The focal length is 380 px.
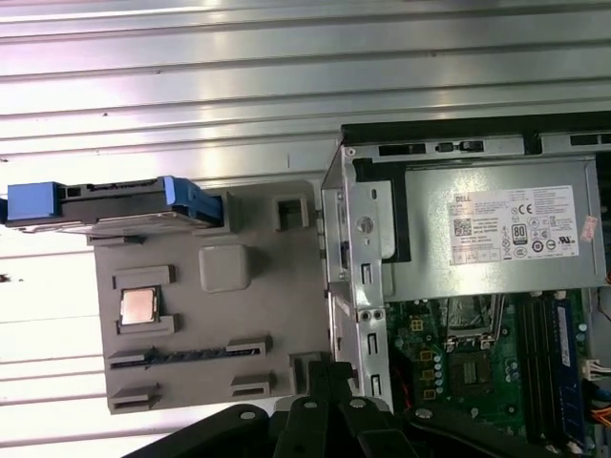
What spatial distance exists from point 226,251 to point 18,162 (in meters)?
0.29

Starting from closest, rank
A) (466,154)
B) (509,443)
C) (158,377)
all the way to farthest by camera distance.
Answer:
1. (509,443)
2. (466,154)
3. (158,377)

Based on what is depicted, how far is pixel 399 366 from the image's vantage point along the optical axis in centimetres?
35.4

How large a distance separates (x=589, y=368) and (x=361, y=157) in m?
0.31

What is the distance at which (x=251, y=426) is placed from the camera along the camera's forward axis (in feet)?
0.34

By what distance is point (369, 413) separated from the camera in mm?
109

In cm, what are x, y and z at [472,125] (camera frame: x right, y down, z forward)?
(9.5, -6.1, 21.3)

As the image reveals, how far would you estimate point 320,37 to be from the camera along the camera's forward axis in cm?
38.9

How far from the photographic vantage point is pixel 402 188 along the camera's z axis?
0.696 ft

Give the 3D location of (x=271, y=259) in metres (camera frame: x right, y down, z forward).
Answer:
(-0.031, 0.025, 0.371)

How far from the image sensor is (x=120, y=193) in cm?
22.3

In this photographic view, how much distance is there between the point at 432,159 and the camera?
21.6cm

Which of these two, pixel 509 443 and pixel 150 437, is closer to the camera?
pixel 509 443

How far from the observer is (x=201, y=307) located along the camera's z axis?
36.5 cm

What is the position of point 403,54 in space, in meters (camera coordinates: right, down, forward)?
(0.104, -0.185, 0.391)

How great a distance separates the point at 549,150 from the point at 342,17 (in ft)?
0.88

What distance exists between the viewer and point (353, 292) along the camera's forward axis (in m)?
0.21

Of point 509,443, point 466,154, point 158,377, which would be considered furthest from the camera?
point 158,377

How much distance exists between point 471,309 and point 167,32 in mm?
411

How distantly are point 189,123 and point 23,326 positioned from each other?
0.26 meters

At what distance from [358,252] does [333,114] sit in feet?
0.73

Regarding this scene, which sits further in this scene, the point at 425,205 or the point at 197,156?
the point at 197,156

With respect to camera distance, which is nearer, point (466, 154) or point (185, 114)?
point (466, 154)
